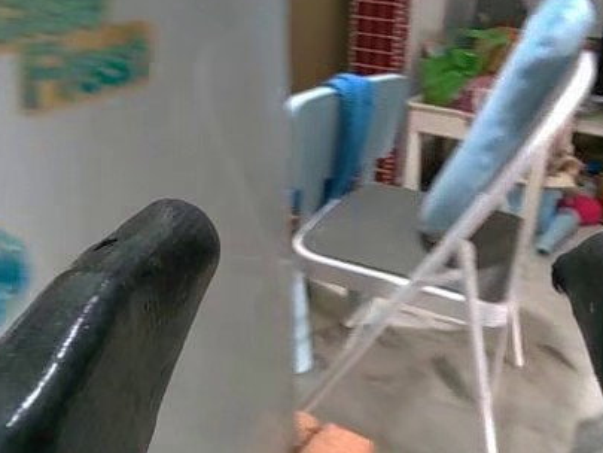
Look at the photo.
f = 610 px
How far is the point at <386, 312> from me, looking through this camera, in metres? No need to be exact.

0.96 m

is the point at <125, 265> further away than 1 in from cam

yes

